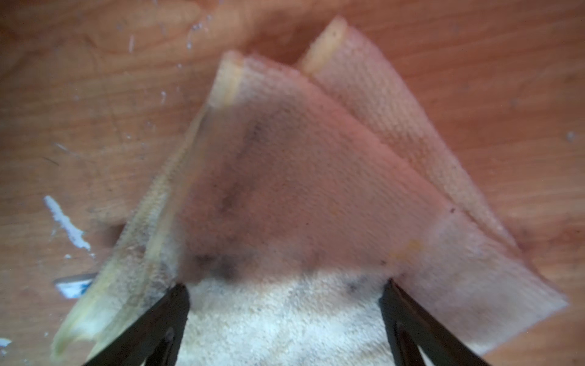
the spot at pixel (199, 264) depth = 3.5in
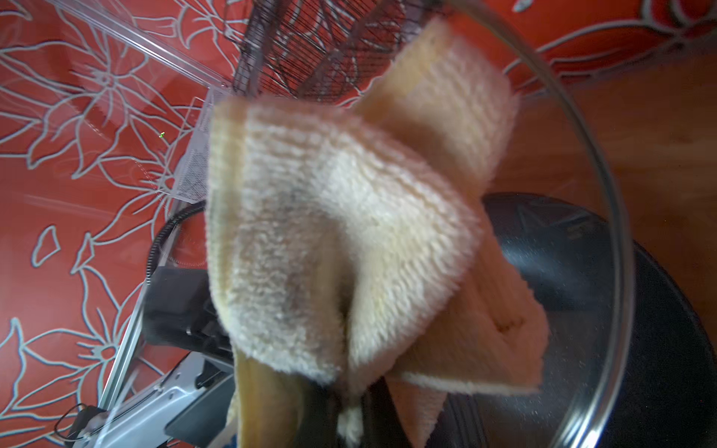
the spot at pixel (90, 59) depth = 22.7in
